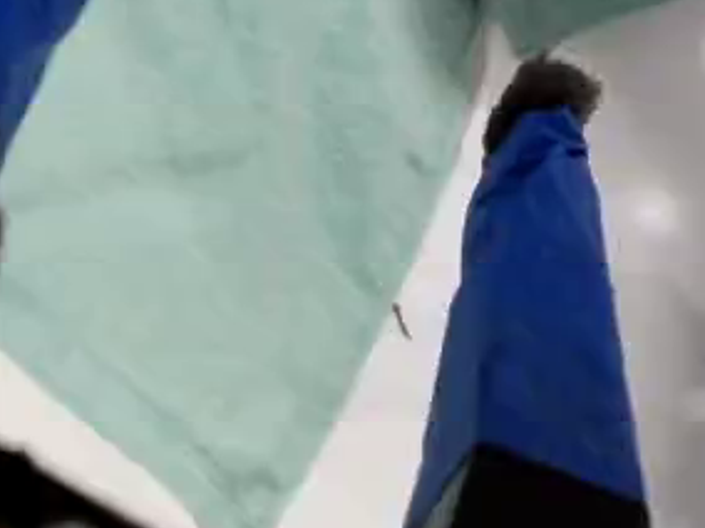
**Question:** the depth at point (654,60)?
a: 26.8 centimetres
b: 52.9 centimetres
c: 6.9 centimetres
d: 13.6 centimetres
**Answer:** a: 26.8 centimetres

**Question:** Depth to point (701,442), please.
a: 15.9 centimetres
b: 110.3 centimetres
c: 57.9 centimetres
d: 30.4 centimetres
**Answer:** d: 30.4 centimetres

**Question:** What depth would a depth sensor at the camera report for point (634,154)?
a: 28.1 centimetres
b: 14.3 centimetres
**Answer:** a: 28.1 centimetres

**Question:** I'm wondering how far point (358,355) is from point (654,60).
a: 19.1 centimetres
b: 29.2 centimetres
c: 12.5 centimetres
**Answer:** c: 12.5 centimetres

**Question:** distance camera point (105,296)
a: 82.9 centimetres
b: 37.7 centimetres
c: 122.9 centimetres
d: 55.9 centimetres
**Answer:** b: 37.7 centimetres

